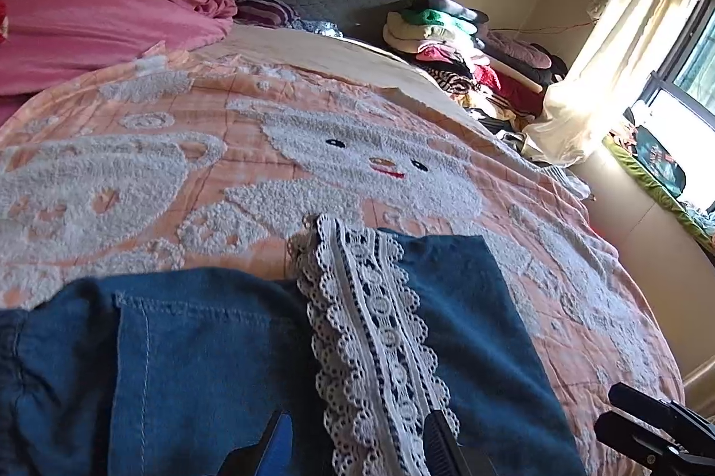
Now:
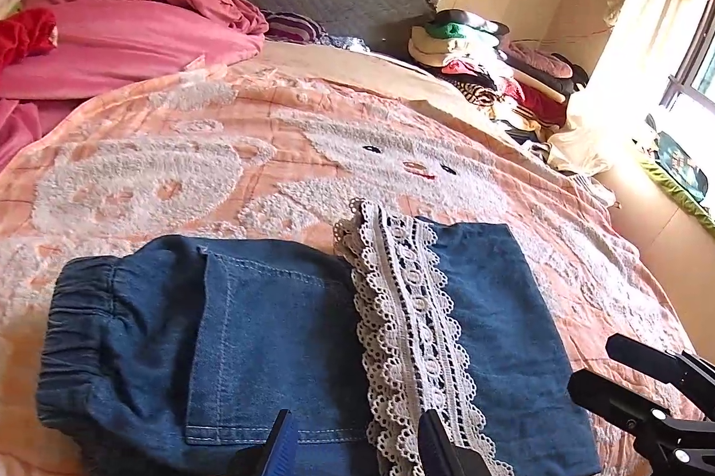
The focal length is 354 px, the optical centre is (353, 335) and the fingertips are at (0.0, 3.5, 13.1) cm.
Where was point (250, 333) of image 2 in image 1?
[178, 400]
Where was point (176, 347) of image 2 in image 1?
[91, 429]
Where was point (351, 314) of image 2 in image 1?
[307, 361]
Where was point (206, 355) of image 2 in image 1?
[123, 440]
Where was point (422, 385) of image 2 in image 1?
[399, 438]
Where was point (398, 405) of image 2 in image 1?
[375, 465]
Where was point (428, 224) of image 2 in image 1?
[393, 237]
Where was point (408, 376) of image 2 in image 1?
[382, 431]
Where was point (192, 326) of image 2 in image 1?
[106, 404]
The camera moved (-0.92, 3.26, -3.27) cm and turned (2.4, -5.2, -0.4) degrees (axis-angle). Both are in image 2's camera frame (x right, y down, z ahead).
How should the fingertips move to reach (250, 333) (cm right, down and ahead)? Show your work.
In image 1: (178, 400)
Lens distortion: large, but it mostly cancels out here
With the camera's turn undone = (178, 400) rotated by (-2.4, 5.2, 0.4) degrees = (215, 412)
Parallax in y = 412 − 333 = 79 px
Pixels from centre = 412 − 335 = 77 px
Depth = (focal length × move down − pixels from centre × move ahead) / parallax = (354 × 3.26 − 77 × (-3.27)) / 79 = (1154.04 − (-251.79)) / 79 = 1405.83 / 79 = 17.8 cm
Right of the camera ≈ -5.3 cm
Down from the camera ≈ -0.1 cm
From the fingertips = (right, down, depth) − fingertips = (-5.3, -0.1, 17.8) − (0.0, 3.5, 13.1) = (-5.3, -3.6, 4.7) cm
Is that point where the fingertips would close? no
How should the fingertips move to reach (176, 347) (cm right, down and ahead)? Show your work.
In image 1: (91, 429)
Lens distortion: too large to triangulate
Depth by eye ≈ 13.7 cm
Right of the camera ≈ -7.6 cm
Down from the camera ≈ 0.5 cm
From the fingertips = (right, down, depth) − fingertips = (-7.6, 0.5, 13.7) − (0.0, 3.5, 13.1) = (-7.6, -3.0, 0.6) cm
Is that point where the fingertips would close? no
